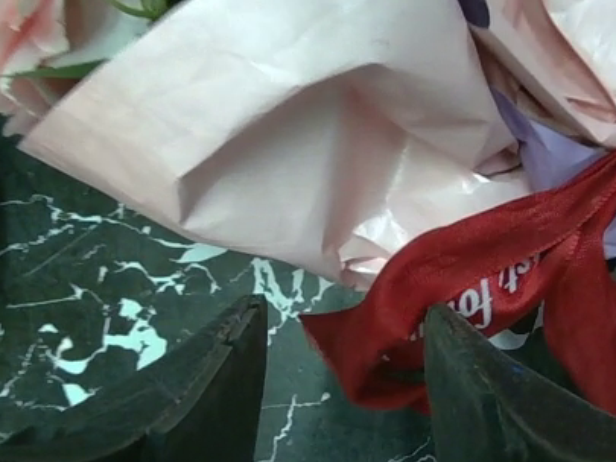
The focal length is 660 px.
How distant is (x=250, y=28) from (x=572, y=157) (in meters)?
0.07

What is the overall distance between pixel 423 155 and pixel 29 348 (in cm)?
15.1

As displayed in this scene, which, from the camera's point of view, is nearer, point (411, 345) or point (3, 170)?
point (411, 345)

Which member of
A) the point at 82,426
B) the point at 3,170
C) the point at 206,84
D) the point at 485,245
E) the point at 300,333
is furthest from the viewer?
the point at 3,170

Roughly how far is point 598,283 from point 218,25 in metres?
0.10

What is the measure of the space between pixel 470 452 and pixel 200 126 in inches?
2.88

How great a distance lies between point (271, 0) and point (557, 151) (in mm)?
70

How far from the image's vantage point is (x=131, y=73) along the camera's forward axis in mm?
120

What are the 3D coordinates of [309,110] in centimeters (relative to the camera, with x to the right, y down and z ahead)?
(0.1, -2.4, 13.4)

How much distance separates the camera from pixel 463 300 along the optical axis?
0.14 metres

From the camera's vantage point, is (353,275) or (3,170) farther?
(3,170)

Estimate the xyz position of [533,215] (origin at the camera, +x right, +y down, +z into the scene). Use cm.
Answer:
(4.7, -0.3, 13.5)

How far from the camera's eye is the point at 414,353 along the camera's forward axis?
151 mm

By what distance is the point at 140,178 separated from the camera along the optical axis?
13.3 cm

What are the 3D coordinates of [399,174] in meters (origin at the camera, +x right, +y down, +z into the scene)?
(0.022, -0.013, 0.155)

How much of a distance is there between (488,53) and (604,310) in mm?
63

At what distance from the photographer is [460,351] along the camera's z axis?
0.11m

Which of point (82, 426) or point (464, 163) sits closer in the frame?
point (82, 426)

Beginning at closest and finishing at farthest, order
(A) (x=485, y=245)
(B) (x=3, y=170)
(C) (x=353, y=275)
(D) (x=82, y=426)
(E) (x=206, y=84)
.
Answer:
(D) (x=82, y=426)
(E) (x=206, y=84)
(A) (x=485, y=245)
(C) (x=353, y=275)
(B) (x=3, y=170)

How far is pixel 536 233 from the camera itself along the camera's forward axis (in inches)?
5.38

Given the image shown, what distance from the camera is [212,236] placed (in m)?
0.14

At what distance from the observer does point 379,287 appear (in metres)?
0.14

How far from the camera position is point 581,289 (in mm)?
139
